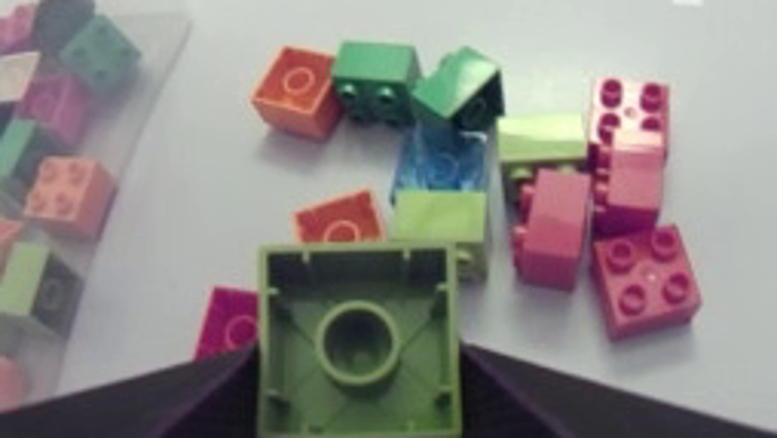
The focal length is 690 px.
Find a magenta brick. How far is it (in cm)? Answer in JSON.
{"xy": [546, 240], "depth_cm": 22.1}
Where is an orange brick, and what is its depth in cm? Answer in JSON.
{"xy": [295, 102], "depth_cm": 29.5}
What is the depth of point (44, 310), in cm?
26.0
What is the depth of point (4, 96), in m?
0.23
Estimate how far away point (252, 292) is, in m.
0.24
